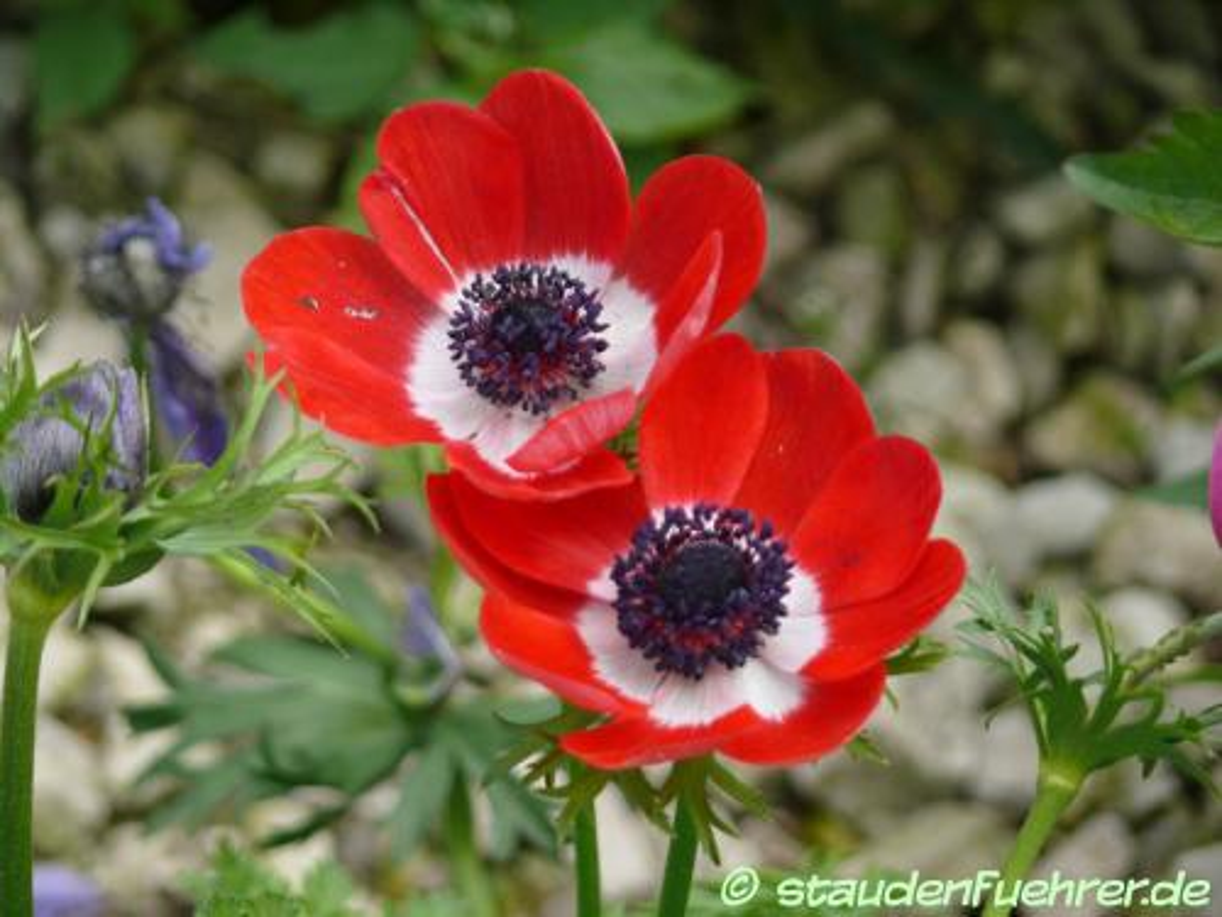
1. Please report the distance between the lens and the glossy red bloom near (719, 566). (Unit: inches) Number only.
18.5
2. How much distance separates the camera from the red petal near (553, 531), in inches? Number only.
18.3
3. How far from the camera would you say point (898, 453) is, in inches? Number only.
18.1
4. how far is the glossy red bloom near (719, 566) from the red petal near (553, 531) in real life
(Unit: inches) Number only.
1.0
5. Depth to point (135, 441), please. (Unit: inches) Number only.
17.9
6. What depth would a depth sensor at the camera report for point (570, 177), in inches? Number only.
19.5
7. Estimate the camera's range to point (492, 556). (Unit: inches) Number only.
17.9
